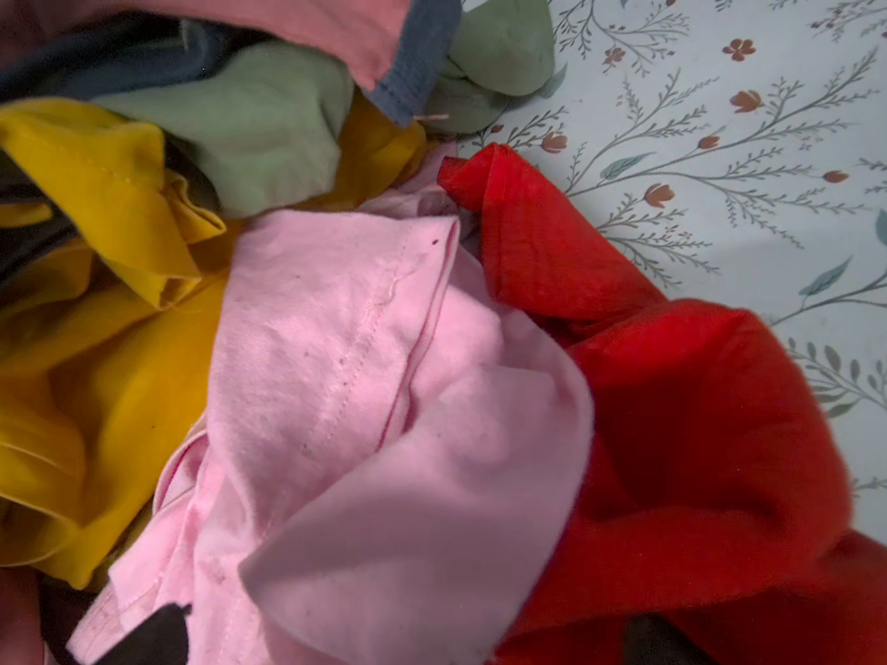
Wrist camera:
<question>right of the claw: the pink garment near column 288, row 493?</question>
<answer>No.</answer>
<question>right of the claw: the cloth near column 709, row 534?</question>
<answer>Yes.</answer>
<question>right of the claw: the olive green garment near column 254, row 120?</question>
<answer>No.</answer>
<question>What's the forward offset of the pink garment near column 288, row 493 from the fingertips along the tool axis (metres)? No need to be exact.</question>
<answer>0.03 metres.</answer>
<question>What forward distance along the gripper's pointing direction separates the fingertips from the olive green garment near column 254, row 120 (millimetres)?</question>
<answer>99 millimetres.</answer>
